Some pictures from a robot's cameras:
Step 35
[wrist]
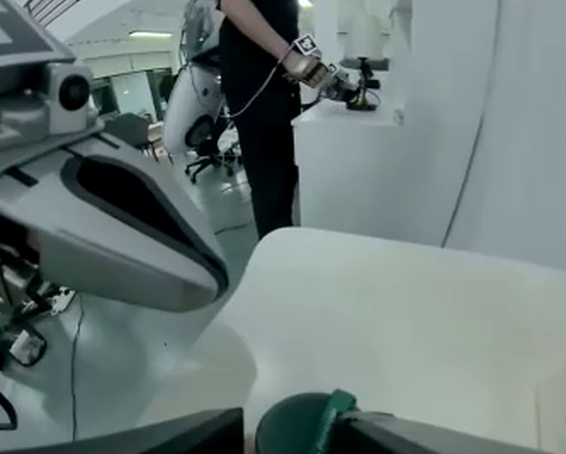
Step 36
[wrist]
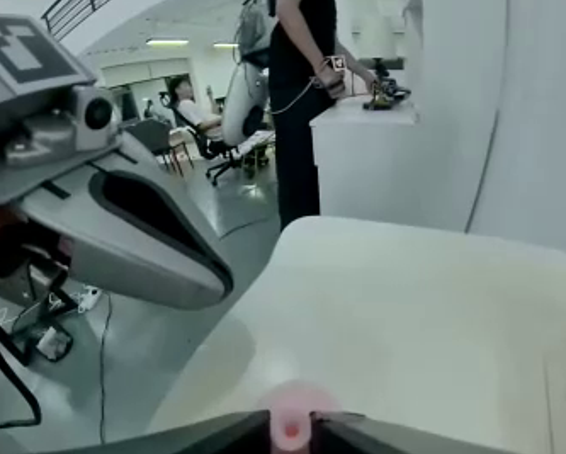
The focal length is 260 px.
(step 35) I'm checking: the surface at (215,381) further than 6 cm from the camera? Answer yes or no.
Yes

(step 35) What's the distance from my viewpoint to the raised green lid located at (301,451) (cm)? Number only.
8.3

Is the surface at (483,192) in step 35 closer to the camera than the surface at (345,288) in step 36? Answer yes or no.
No

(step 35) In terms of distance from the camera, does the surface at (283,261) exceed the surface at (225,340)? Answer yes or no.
Yes

